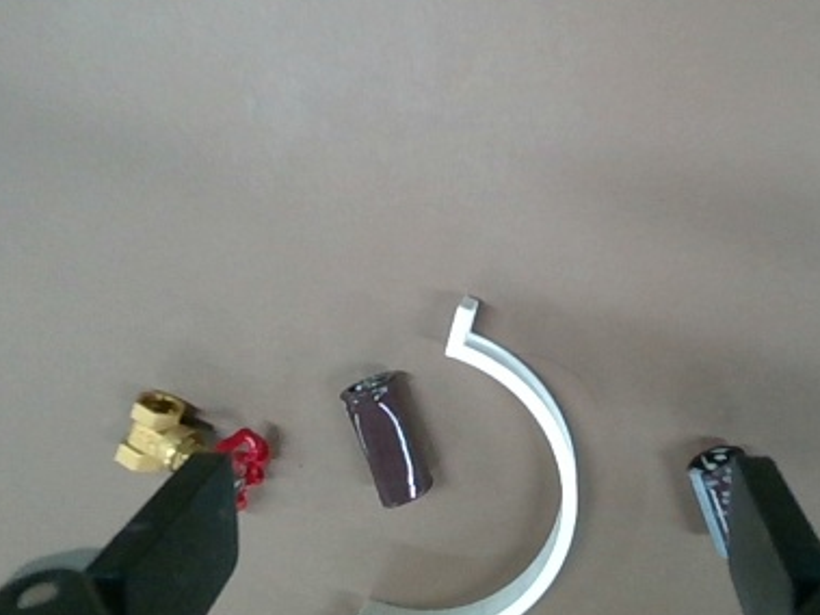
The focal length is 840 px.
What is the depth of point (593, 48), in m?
0.427
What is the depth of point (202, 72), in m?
0.438
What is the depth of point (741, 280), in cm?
43.0
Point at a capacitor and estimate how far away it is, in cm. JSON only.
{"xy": [384, 438], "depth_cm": 41.9}
